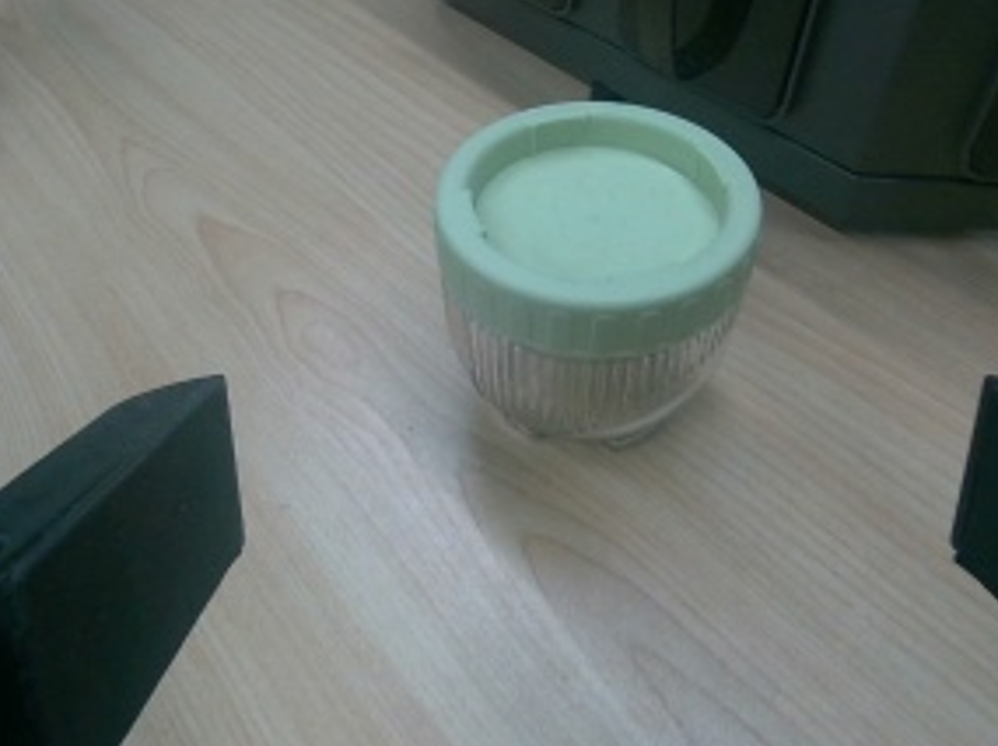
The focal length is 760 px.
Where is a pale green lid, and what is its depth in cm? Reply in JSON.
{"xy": [597, 201], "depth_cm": 19.5}
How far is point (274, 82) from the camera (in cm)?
35.5
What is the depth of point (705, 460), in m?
0.219
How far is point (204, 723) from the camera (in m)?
0.175
